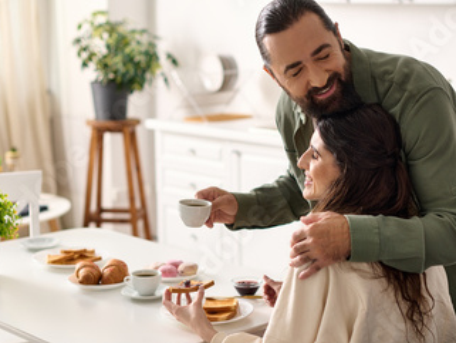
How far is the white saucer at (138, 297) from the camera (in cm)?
234.8
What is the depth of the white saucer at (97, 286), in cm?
238.5
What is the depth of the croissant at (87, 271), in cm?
241.7
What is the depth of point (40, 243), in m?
2.84
